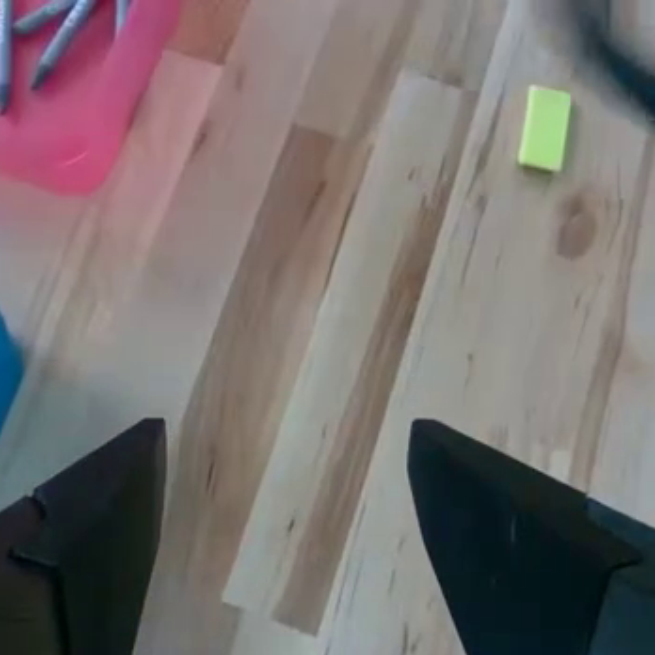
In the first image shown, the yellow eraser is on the right.
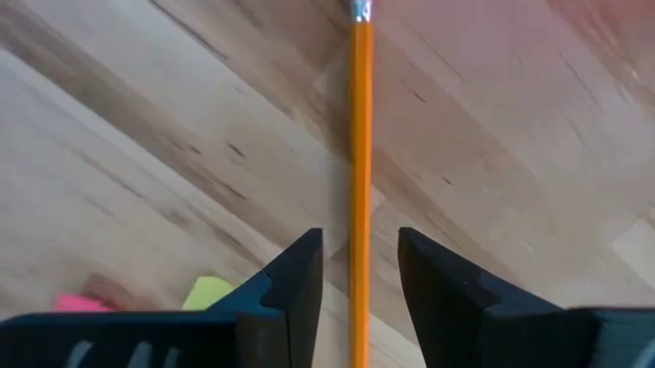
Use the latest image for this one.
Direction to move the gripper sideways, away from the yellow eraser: right.
